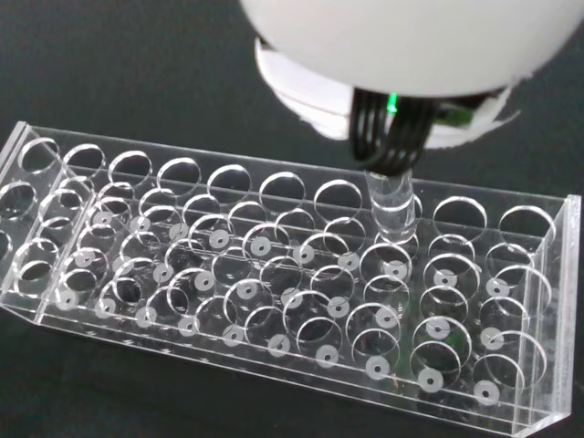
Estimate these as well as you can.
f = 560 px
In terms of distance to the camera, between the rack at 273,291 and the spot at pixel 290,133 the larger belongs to the spot at pixel 290,133.
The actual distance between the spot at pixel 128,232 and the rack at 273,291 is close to 9.0 centimeters.
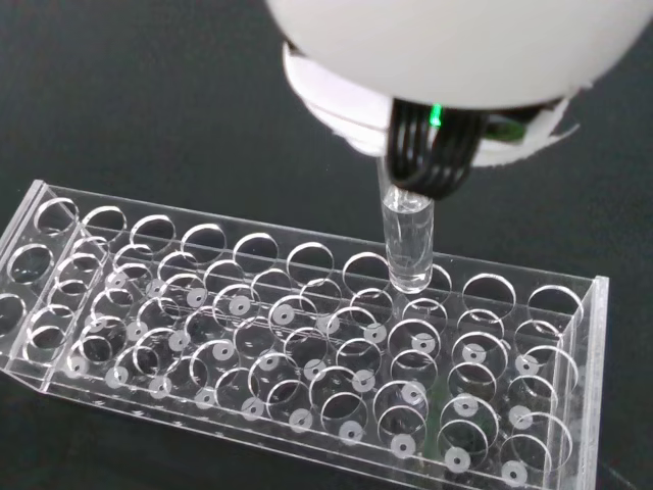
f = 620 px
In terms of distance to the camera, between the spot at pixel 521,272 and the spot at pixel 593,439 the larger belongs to the spot at pixel 521,272.
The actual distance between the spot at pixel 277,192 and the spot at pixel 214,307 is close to 7.9 centimeters.
